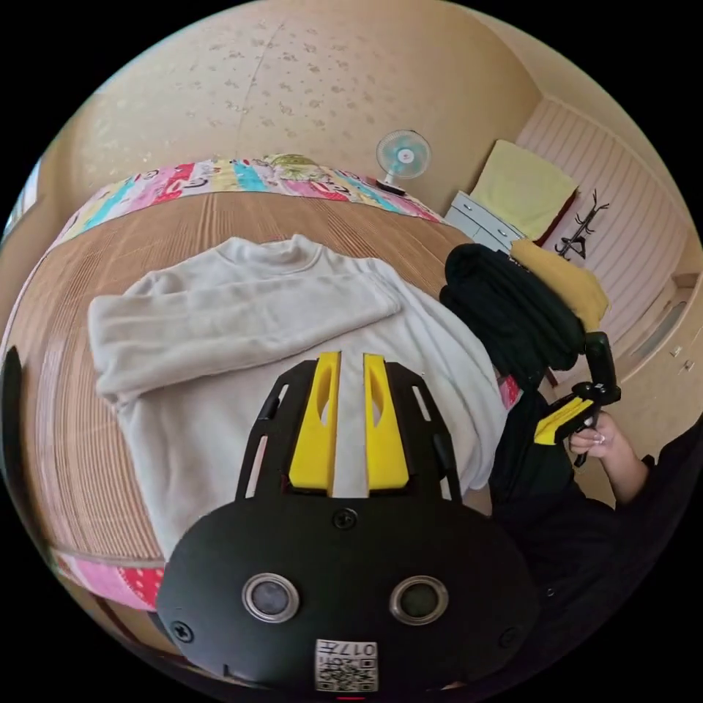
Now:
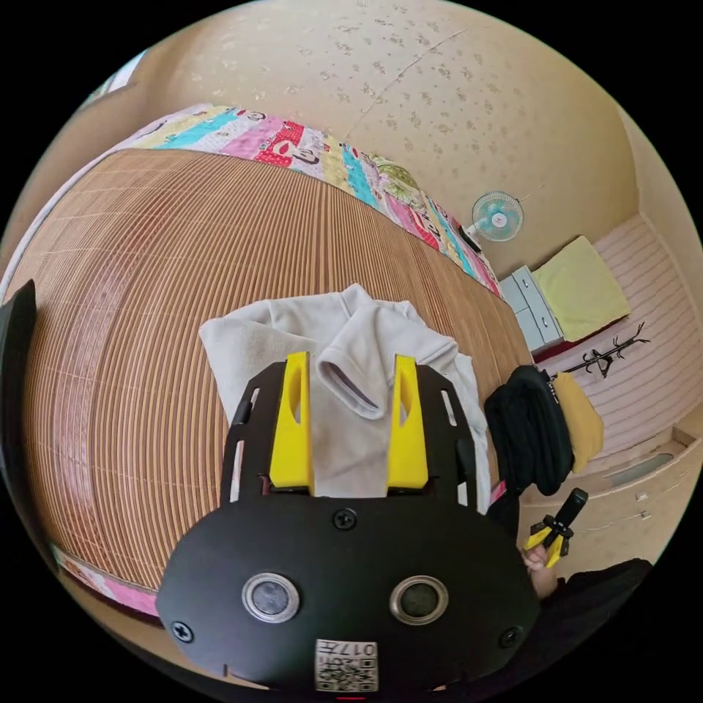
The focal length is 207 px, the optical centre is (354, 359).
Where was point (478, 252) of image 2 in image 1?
[403, 194]
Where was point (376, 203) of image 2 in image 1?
[268, 188]
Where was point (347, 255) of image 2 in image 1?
[233, 231]
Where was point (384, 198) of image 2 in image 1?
[280, 183]
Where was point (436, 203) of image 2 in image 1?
[343, 171]
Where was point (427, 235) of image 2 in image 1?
[332, 194]
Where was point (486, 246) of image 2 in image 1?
[409, 186]
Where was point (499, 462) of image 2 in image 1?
[492, 359]
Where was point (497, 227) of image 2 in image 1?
[407, 163]
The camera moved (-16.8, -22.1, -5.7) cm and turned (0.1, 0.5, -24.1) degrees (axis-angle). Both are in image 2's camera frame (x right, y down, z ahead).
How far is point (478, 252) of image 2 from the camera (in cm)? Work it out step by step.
Same point in image 1: (403, 194)
Lens distortion: too large to triangulate
Estimated depth ≈ 177.1 cm
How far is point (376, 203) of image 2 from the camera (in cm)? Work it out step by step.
Same point in image 1: (268, 188)
Lens distortion: too large to triangulate
Estimated depth ≈ 91.9 cm
